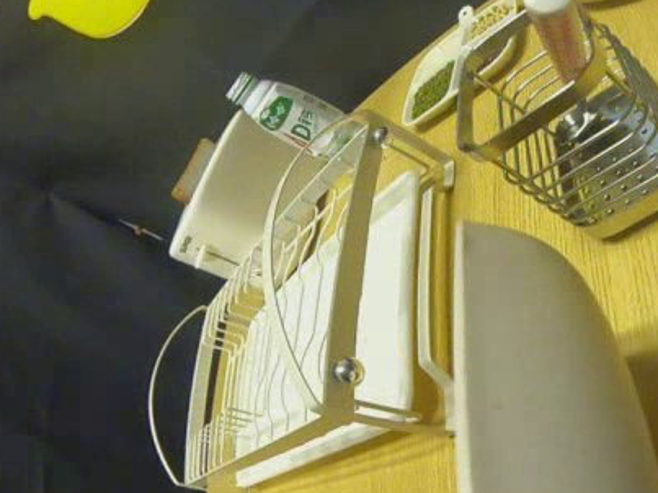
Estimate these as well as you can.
(1) How far away does the point at (560, 234) sit from the point where this was shot (cm)? Digits only.
Solution: 28.1
(2) Say the depth of the point at (391, 439). I need it in cm. Digits only.
Solution: 34.7
(3) Order the point at (389, 346) and the point at (335, 196) by distance to the camera: which is closest?
Solution: point at (389, 346)
(4) how far away is the point at (444, 425) from the camera in this shot
I need it in cm. Digits only.
Solution: 29.3
(5) how far away is the point at (355, 453) from the camera in this shot
I need it in cm. Digits only.
Solution: 38.6
(6) How far is the point at (335, 196) from the point at (444, 425) (cm)? Digits only.
Solution: 42.2
(7) Distance of the point at (232, 488) from the lens (cm)? Digits only.
Solution: 69.2
(8) Roughly how far is the point at (232, 488) from the point at (355, 453) in the actual scene (cm)? Digits only.
Solution: 40.4
